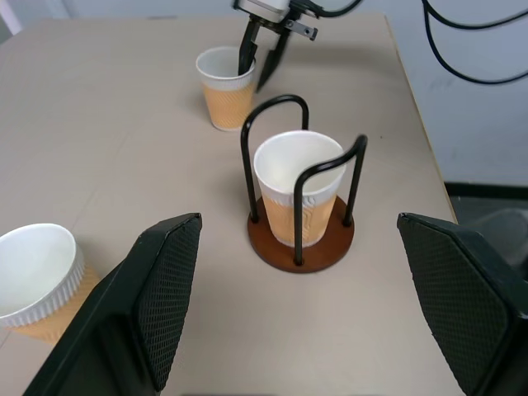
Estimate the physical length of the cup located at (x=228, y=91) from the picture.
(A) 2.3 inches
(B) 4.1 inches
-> B
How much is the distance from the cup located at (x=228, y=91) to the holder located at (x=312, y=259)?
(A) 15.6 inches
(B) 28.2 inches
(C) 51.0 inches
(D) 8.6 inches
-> D
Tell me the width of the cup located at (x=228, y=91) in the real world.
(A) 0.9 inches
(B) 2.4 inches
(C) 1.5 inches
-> B
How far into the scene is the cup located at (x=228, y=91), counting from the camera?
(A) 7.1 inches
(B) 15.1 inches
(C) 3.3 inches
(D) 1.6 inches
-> B
